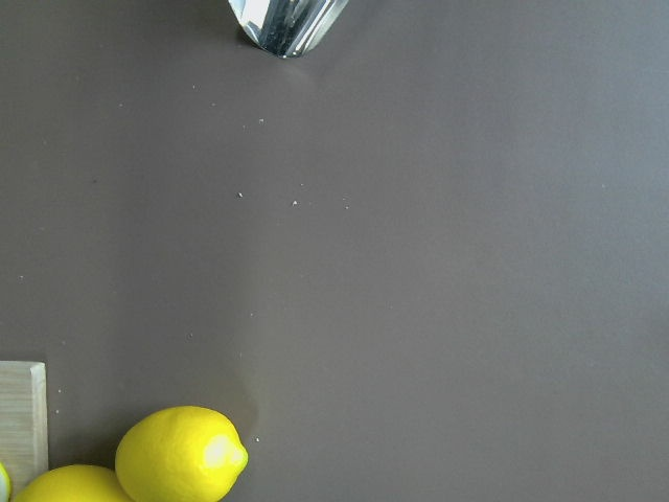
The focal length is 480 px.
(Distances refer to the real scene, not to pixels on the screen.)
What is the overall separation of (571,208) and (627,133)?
0.220 feet

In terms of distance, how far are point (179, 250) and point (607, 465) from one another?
36.0 centimetres

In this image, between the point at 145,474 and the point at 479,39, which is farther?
the point at 479,39

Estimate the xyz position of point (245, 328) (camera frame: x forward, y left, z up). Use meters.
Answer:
(0.360, 0.068, -0.059)

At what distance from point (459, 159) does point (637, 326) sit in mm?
181

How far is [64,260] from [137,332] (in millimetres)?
75

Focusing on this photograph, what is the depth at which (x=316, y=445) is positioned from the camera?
1.201 feet

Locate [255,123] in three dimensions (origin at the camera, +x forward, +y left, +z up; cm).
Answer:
(35.1, 5.8, 9.1)

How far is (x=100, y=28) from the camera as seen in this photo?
1.141 feet

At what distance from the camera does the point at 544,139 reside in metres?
0.349

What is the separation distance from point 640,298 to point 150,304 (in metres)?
0.363

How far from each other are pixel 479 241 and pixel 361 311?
0.331 feet

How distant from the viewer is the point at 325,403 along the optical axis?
36.4 centimetres

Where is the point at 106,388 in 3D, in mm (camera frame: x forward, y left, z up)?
(363, 173, -105)

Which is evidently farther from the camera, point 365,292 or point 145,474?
point 365,292

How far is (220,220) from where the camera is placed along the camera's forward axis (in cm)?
35.5

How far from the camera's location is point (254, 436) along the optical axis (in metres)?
0.365

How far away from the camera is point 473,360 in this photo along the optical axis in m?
0.360

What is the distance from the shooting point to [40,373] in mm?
356

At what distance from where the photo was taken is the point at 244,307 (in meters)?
0.359
